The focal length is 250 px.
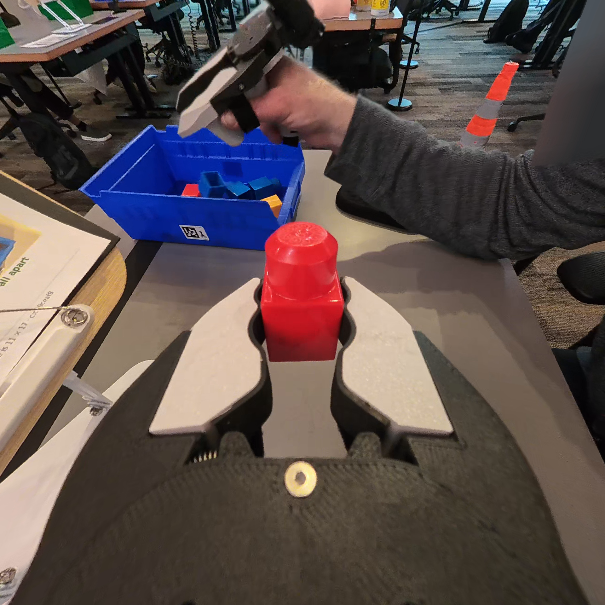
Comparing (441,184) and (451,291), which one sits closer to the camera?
(441,184)

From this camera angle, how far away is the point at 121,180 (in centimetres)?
42.1

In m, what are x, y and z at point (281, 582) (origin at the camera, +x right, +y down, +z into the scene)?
(-0.003, 0.042, 0.038)

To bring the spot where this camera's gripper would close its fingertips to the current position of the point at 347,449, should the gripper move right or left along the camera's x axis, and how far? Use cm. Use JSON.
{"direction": "right", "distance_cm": 4.6}

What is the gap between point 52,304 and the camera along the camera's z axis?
15.0cm

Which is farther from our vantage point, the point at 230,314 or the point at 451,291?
the point at 451,291

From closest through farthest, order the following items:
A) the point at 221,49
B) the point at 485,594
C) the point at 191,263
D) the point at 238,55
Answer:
the point at 485,594 < the point at 238,55 < the point at 221,49 < the point at 191,263

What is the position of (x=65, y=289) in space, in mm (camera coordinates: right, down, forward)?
(-147, -8, 157)

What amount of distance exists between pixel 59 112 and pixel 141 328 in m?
2.970

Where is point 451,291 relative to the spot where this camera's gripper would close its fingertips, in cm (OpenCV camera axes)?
(21.2, -0.5, 21.9)

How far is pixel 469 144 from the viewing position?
117.4 cm

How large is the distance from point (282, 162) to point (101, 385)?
17.91 inches

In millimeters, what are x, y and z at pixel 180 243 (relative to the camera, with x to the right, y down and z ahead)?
(-212, -103, 442)

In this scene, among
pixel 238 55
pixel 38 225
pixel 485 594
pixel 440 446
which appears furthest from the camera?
pixel 238 55

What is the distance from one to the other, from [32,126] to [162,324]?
2.292m

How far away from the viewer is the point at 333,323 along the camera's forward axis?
0.101m

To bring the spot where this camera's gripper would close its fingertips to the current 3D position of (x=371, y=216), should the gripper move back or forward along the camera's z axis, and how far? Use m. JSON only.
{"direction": "forward", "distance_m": 0.310}

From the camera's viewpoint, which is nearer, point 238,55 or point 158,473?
point 158,473

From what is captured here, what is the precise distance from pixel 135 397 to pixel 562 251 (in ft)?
6.573

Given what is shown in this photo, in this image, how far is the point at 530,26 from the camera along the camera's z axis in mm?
3044

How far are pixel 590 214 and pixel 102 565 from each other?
1.424ft

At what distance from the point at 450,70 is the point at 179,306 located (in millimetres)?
4290

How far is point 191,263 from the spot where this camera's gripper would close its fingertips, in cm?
32.9

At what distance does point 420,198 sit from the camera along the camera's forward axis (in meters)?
0.342

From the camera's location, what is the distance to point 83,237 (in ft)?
0.577

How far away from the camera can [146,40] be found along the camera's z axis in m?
3.616

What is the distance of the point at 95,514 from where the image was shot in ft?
0.156
